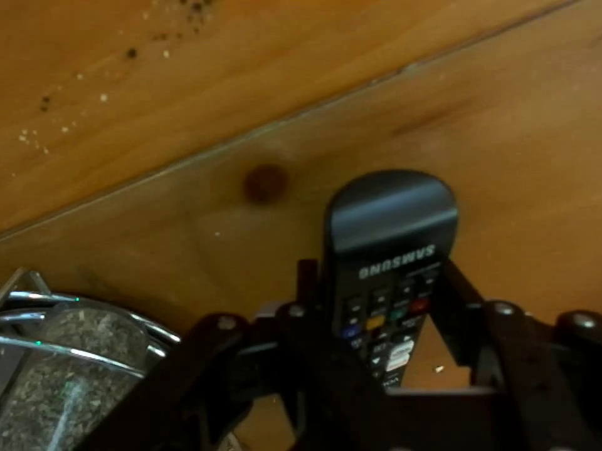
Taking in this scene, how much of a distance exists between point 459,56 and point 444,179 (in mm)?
45

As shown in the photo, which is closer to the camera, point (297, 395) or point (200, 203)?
point (297, 395)

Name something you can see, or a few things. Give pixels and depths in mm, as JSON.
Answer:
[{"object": "black remote", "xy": [390, 218], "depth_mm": 133}]

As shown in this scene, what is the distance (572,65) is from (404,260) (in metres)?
0.08

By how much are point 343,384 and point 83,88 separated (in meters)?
0.12

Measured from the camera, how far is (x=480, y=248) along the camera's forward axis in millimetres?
190

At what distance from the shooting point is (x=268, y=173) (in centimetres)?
16.6

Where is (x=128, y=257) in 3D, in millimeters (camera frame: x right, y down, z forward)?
(-73, 14, 194)

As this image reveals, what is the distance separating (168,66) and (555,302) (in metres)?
0.19

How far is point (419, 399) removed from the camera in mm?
94

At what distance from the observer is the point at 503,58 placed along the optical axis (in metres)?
0.14

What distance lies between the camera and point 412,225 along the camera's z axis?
5.27 inches

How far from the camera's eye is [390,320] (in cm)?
16.2

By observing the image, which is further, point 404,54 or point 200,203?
point 200,203

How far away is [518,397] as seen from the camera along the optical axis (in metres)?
0.09

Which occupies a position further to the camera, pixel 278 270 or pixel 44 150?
pixel 278 270

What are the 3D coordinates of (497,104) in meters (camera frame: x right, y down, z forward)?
(0.063, -0.039, 0.150)

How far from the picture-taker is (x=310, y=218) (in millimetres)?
180
